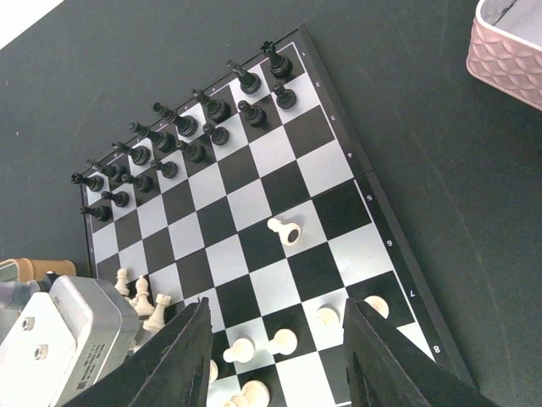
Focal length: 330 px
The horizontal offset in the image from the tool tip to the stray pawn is 0.007 m to the right.
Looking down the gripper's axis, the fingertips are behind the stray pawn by 0.124 m.
